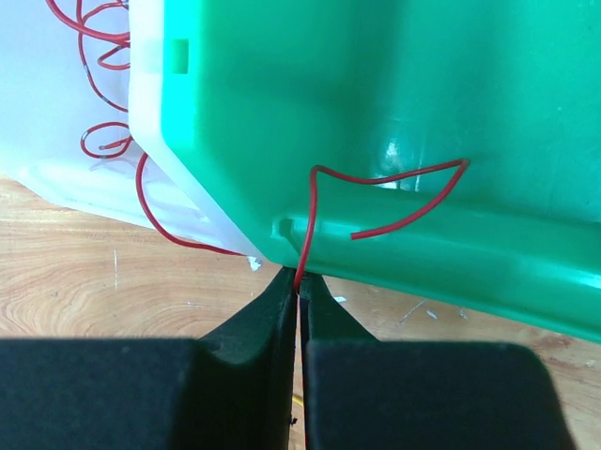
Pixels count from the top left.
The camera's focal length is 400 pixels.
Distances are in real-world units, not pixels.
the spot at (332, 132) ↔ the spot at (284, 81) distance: 3 cm
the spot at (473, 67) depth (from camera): 12 cm
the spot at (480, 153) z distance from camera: 13 cm
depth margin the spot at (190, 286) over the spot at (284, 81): 9 cm
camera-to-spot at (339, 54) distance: 13 cm
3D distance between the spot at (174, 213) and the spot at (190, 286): 7 cm
